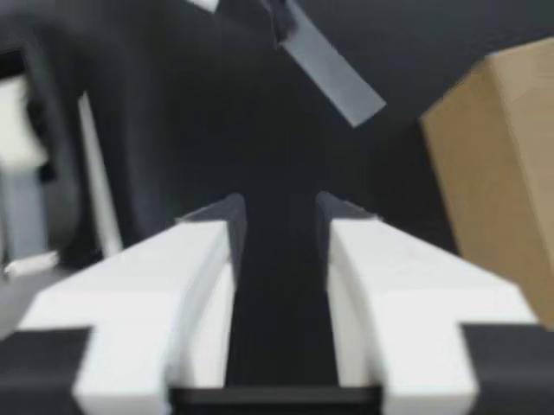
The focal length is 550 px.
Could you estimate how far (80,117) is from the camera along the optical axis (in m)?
0.358

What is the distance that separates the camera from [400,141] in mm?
372

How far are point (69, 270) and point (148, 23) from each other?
17.2cm

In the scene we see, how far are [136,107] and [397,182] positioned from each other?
7.20 inches

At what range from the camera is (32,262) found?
32.8cm

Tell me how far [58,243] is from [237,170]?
4.80 inches

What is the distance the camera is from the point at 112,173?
0.369 meters

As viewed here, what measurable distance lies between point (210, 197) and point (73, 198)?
87mm

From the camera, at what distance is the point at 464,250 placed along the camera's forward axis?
13.98 inches

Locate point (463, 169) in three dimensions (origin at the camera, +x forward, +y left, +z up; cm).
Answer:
(31.9, -10.9, 2.7)

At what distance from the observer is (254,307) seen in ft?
1.198

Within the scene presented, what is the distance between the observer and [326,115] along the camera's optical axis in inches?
14.69

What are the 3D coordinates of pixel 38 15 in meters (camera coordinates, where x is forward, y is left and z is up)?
(0.369, 0.158, 0.135)

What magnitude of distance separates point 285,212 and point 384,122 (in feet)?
0.298

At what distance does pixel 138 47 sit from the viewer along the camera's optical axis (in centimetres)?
37.1

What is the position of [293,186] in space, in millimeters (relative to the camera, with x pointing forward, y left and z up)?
(371, -13, 20)

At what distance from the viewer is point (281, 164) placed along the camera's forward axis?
372mm

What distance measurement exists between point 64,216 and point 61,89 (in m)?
0.082
